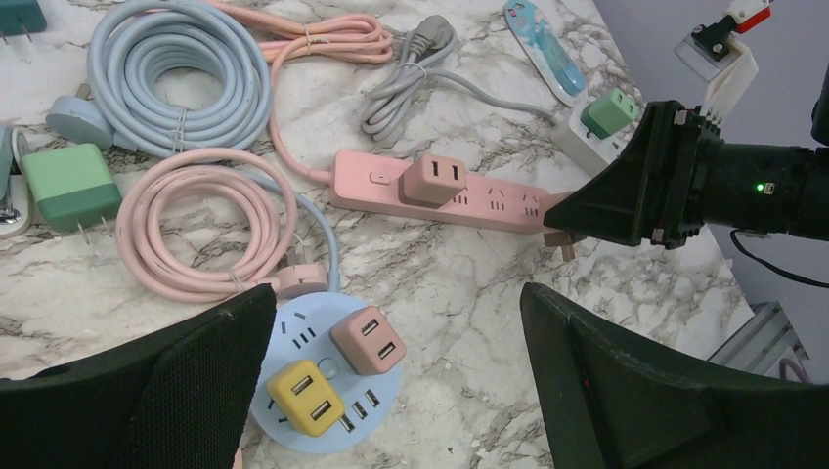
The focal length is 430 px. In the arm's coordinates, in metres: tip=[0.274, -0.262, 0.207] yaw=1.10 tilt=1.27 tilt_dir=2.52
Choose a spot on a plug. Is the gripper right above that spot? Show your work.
Plug: at (370, 344)
Where the gripper would land: (300, 343)
Offset right in the picture ≈ 0.034 m
Offset up in the picture ≈ -0.004 m
Picture right, in the arm's axes = (cos(yaw), sin(yaw)) = (cos(1.10), sin(1.10)) = (0.454, 0.891)
Picture up, in the arm's axes = (-sin(yaw), cos(yaw)) = (-0.891, 0.454)
Move = offset right × picture right + offset up × picture up = 0.034 × (0.454, 0.891) + (-0.004) × (-0.891, 0.454) = (0.019, 0.028) m
New position = tip + move = (0.274, -0.262) + (0.019, 0.028) = (0.293, -0.234) m
Distance to move = √(0.019² + 0.028²) = 0.034 m
Lined up (within 0.02 m)? 0.034 ≥ 0.02, so no
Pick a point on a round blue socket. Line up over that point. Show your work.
Round blue socket: at (309, 315)
Where the gripper would land: (300, 343)
Offset right in the picture ≈ 0.005 m
Offset up in the picture ≈ 0.019 m
Picture right, in the arm's axes = (cos(yaw), sin(yaw)) = (cos(1.10), sin(1.10)) = (0.454, 0.891)
Picture up, in the arm's axes = (-sin(yaw), cos(yaw)) = (-0.891, 0.454)
Move = offset right × picture right + offset up × picture up = 0.005 × (0.454, 0.891) + 0.019 × (-0.891, 0.454) = (-0.015, 0.013) m
New position = tip + move = (0.274, -0.262) + (-0.015, 0.013) = (0.259, -0.249) m
Distance to move = √((-0.015)² + 0.013²) = 0.01985 m
Lined up already (within 0.02 m)? 0.01985 < 0.02, so yes
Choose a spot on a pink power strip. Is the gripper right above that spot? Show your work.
Pink power strip: at (496, 204)
Where the gripper would land: (300, 343)
Offset right in the picture ≈ 0.173 m
Offset up in the picture ≈ 0.137 m
Picture right, in the arm's axes = (cos(yaw), sin(yaw)) = (cos(1.10), sin(1.10)) = (0.454, 0.891)
Picture up, in the arm's axes = (-sin(yaw), cos(yaw)) = (-0.891, 0.454)
Move = offset right × picture right + offset up × picture up = 0.173 × (0.454, 0.891) + 0.137 × (-0.891, 0.454) = (-0.044, 0.216) m
New position = tip + move = (0.274, -0.262) + (-0.044, 0.216) = (0.230, -0.046) m
Distance to move = √((-0.044)² + 0.216²) = 0.220 m
Lined up (within 0.02 m)? 0.220 ≥ 0.02, so no
